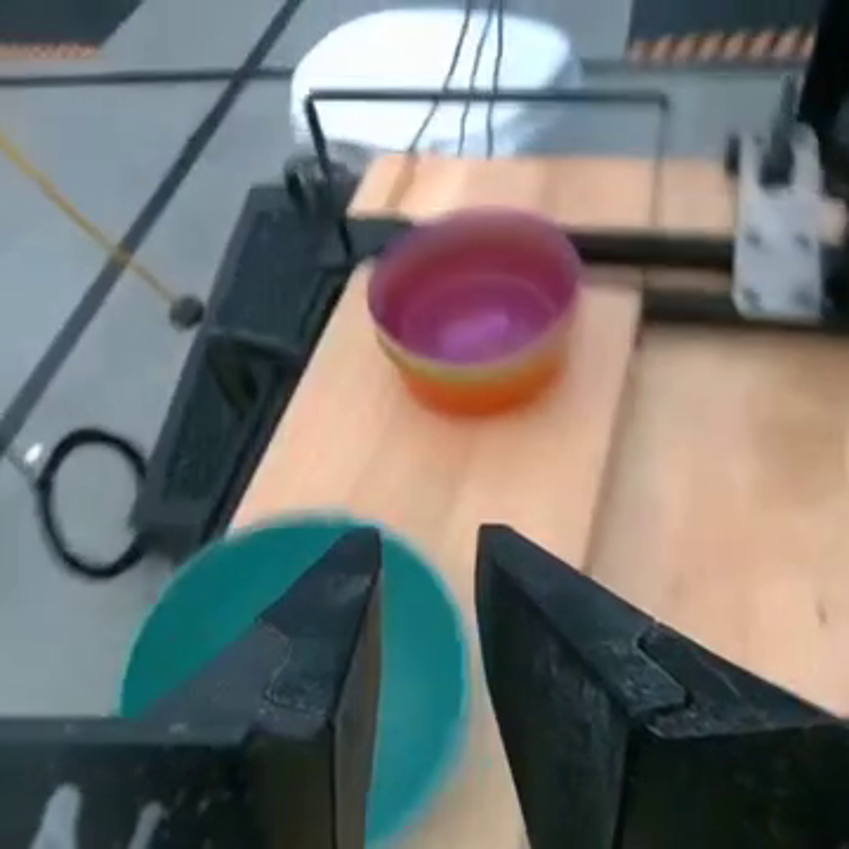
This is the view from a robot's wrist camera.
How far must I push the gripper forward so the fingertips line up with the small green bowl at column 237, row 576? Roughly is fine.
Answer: Roughly 20 centimeters.
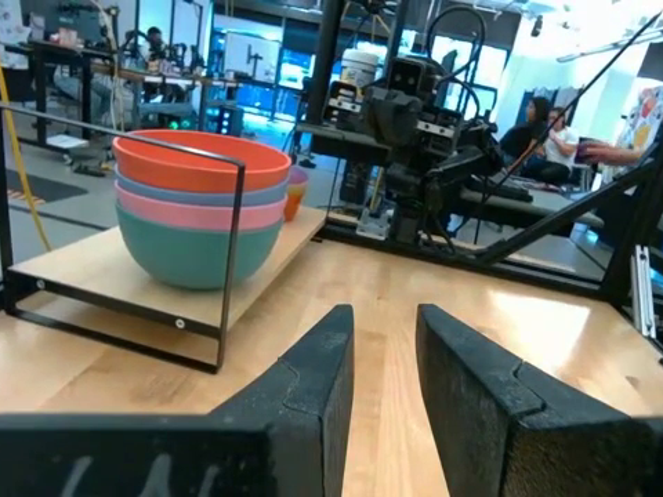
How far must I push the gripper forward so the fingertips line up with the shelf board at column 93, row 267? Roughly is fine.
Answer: Roughly 29 centimeters.
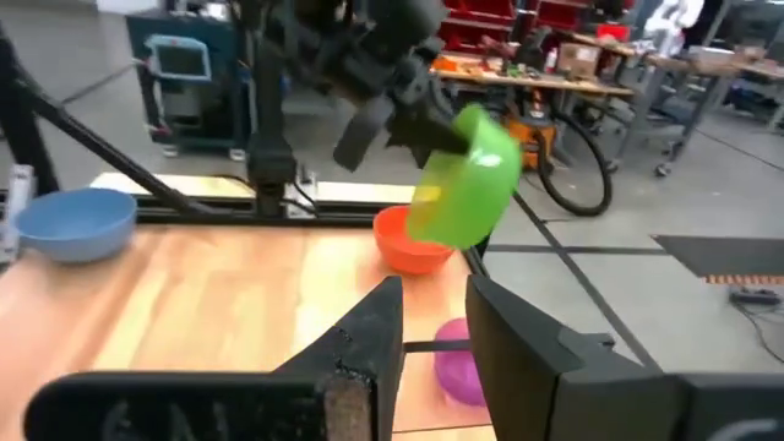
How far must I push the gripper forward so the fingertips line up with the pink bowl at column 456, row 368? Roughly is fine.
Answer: Roughly 31 centimeters.
